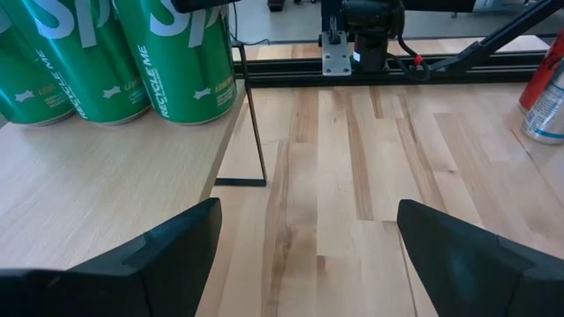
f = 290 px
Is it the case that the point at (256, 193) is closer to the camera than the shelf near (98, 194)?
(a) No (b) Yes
(a) No

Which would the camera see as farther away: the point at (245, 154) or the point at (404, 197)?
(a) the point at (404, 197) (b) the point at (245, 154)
(b) the point at (245, 154)

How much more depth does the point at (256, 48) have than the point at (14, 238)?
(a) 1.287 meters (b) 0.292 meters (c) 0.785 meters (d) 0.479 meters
(d) 0.479 meters

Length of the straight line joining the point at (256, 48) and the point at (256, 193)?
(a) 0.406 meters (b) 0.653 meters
(a) 0.406 meters

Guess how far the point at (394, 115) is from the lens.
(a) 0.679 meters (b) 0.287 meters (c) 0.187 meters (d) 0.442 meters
(d) 0.442 meters

